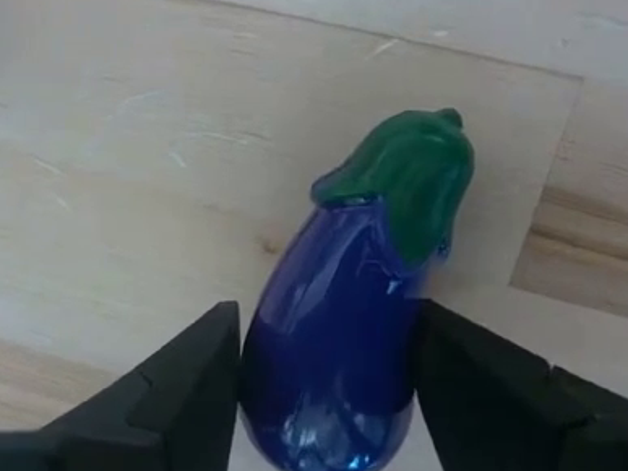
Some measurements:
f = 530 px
Input: Which is the far one, the spot at (534, 320) or the purple toy eggplant near (341, 341)? Return JSON.
Output: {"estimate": "spot at (534, 320)"}
Input: Do you think the spot at (28, 194) or the spot at (617, 414) is closer to the camera? Return JSON.
Output: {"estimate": "spot at (617, 414)"}
Input: distance from camera to the spot at (489, 401), in inches? No need to be exact. Return JSON.
Output: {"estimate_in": 3}
